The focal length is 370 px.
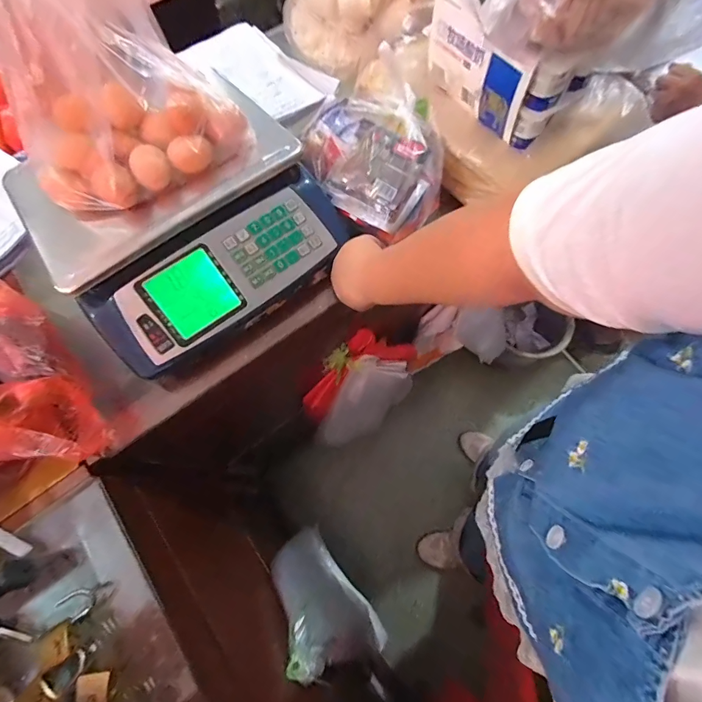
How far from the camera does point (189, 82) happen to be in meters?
0.428

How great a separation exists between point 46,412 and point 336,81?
71.6cm

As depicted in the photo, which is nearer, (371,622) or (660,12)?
(660,12)

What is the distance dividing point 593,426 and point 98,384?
630 millimetres

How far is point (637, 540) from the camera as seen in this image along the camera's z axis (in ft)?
0.692

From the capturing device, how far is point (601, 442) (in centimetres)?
24.6

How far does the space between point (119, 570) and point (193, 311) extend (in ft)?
1.060

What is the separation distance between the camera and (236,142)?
0.472m

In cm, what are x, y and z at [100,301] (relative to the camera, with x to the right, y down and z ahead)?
(-31.5, -6.2, 46.6)

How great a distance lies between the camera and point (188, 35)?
3.532 feet

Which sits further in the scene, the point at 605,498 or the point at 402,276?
the point at 402,276

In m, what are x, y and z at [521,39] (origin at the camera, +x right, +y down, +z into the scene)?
(0.194, -0.354, 0.421)

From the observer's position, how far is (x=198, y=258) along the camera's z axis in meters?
0.479

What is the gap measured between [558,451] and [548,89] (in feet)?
1.498

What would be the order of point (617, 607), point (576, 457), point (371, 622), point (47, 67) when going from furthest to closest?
point (371, 622), point (47, 67), point (576, 457), point (617, 607)

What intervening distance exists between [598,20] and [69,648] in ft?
2.867

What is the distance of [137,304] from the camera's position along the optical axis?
462 mm

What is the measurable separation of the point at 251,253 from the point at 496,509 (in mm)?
476

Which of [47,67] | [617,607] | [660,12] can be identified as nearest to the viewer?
[617,607]

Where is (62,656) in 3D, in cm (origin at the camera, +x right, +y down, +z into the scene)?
(-30.6, 32.4, 39.2)

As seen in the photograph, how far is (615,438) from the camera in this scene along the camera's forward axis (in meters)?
0.234

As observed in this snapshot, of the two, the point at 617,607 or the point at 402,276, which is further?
the point at 402,276

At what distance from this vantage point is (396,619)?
1.343 metres
